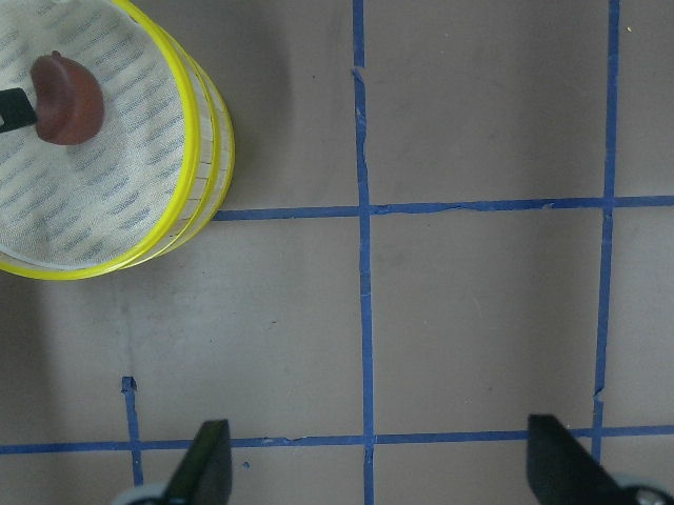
| camera range to point <25, 156> | 39 centimeters. |
| distance from point <81, 244> to point <602, 357> | 50 centimeters. |
| point <594, 221> distance to camera | 47 centimeters. |
| estimated 3D distance, point <454, 394> to point <558, 235> | 19 centimeters. |
